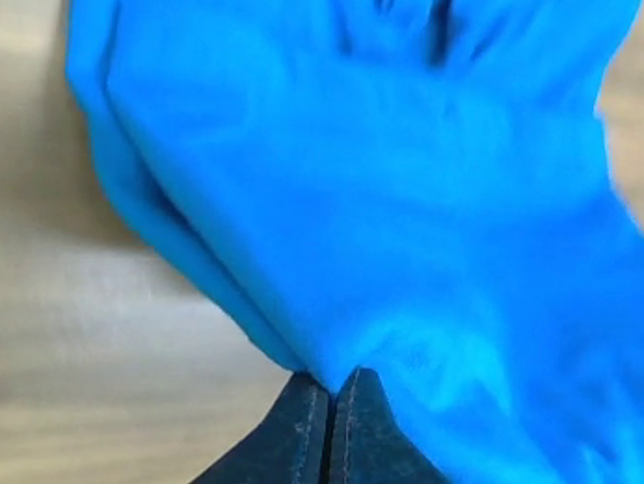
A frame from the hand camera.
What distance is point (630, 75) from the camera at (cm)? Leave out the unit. 34.5
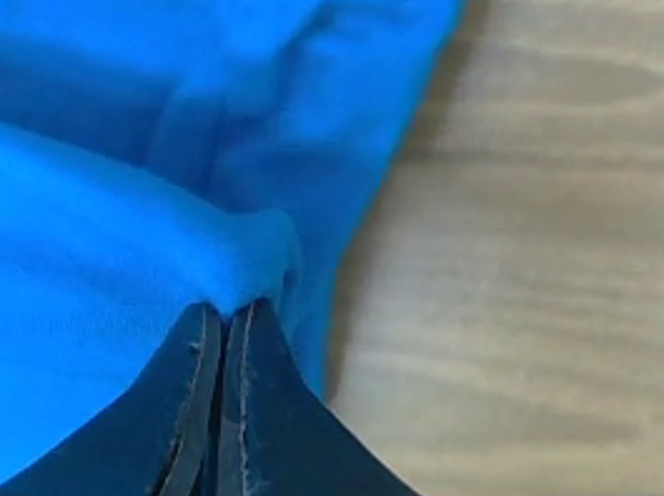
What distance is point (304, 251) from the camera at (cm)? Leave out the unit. 20.6
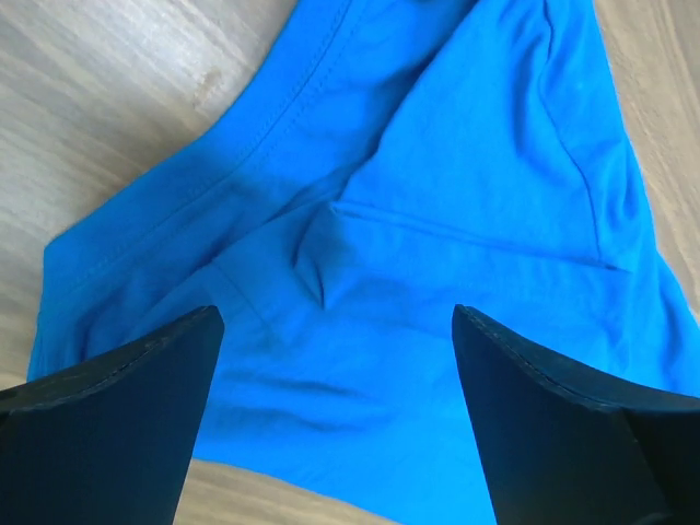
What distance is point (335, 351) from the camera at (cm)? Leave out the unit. 19.5
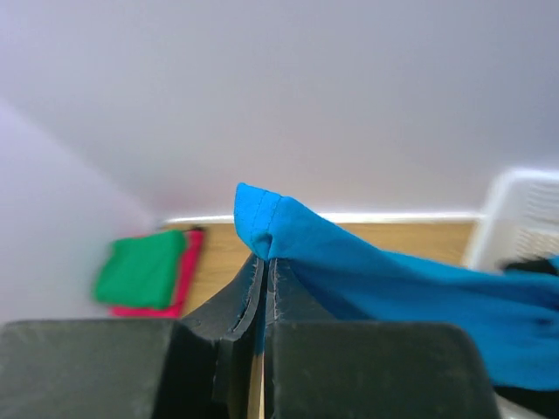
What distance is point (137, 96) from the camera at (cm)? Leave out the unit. 65.0
